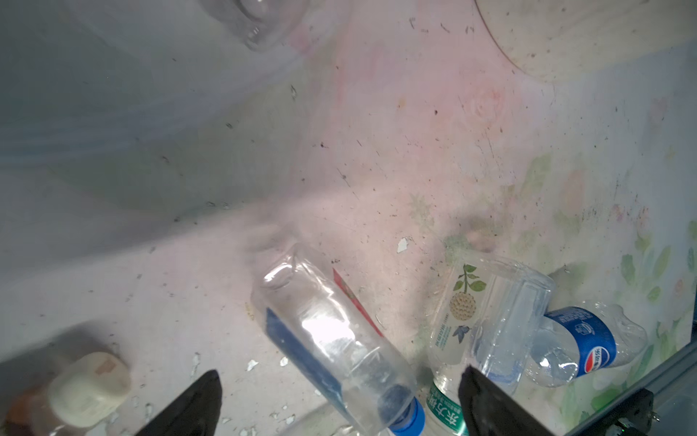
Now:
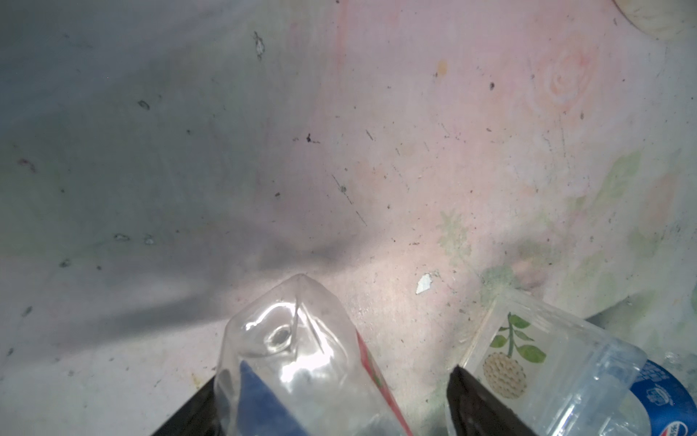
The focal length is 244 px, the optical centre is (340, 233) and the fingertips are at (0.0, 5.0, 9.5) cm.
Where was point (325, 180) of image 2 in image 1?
[332, 170]
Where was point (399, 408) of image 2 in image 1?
[391, 344]
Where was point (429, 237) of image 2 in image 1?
[403, 211]
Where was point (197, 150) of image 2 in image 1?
[256, 152]
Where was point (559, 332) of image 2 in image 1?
[493, 267]
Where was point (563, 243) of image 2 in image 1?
[503, 219]
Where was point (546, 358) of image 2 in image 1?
[486, 286]
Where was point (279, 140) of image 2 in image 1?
[304, 146]
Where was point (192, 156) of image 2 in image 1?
[253, 155]
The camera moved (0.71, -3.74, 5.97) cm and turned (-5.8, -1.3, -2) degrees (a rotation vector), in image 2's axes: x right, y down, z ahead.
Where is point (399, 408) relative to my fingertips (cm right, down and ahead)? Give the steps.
Same point in image 1: (391, 344)
Lens distortion: small
Corrected for the turn = (391, 344) rotated by (5.8, 1.3, 2) degrees = (391, 318)
Shift in y = 318 - 408 = -90 px
Pixels from centre = 318 - 233 = 85 px
Depth = (focal length * move down - pixels from centre * move ahead) / shift = (244 * (-3.74) - 85 * 5.97) / (-90) = (-912.56 - 507.45) / (-90) = -1420.01 / (-90) = 15.8 cm
Right of the camera: about 3.8 cm
Down from the camera: about 10.6 cm
From the fingertips = (right, down, depth) - fingertips = (3.8, 10.6, 15.8) - (0.0, 5.0, 9.5) = (3.8, 5.6, 6.3) cm
Between the fingers? no
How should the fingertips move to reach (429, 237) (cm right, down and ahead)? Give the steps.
Same point in image 1: (403, 211)
Lens distortion: small
Corrected for the turn = (403, 211) rotated by (5.8, 1.3, 2) degrees = (411, 188)
Shift in y = 188 - 237 = -49 px
Pixels from centre = 188 - 233 = -45 px
Depth = (focal length * move down - pixels from centre * move ahead) / shift = (244 * (-3.74) - (-45) * 5.97) / (-49) = (-912.56 - (-268.65)) / (-49) = -643.91 / (-49) = 13.1 cm
Right of the camera = (x - centre x) * depth / focal length = (429 - 340) * 13.1 / 244 = 4.8 cm
Down from the camera = (y - centre y) * depth / focal length = (237 - 233) * 13.1 / 244 = 0.2 cm
From the fingertips = (right, down, depth) - fingertips = (4.8, 0.2, 13.1) - (0.0, 5.0, 9.5) = (4.8, -4.8, 3.6) cm
Between the fingers? no
